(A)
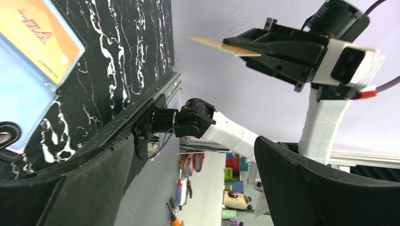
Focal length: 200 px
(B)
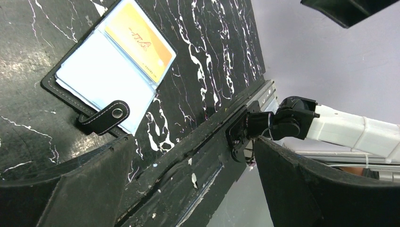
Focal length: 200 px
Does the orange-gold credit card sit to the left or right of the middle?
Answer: left
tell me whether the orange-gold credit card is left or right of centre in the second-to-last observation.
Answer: left
